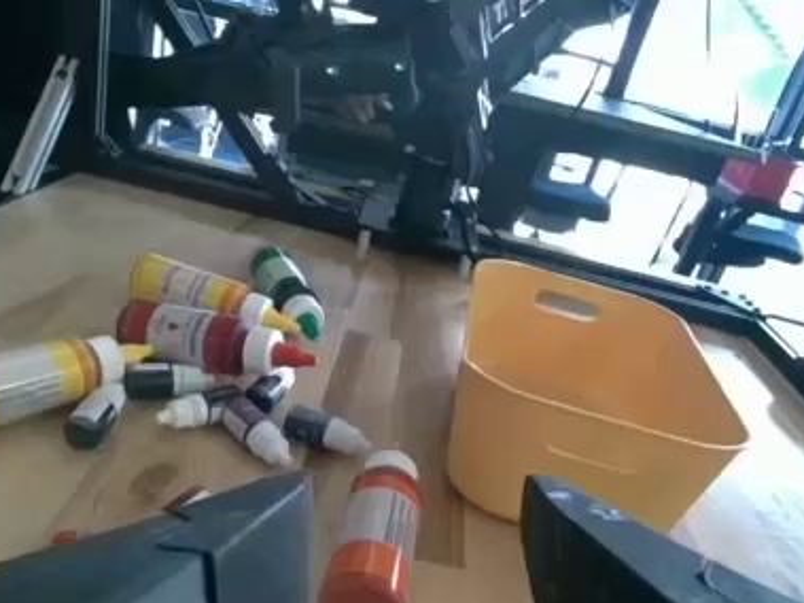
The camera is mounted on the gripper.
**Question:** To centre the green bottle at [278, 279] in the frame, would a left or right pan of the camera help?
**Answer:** left

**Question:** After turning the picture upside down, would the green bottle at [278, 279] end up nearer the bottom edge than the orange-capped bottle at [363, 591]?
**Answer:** yes

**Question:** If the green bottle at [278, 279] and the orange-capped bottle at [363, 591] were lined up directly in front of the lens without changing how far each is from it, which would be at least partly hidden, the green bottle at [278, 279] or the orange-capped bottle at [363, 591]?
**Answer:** the green bottle

